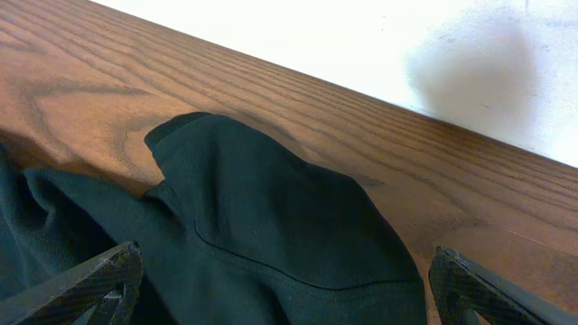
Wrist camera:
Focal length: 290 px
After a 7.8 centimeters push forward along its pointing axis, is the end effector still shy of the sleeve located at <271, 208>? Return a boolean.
True
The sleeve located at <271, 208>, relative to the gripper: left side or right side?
Left.
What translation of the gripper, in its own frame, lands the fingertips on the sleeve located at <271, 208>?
Left by 1.1 centimeters, down by 4.3 centimeters and forward by 10.1 centimeters.
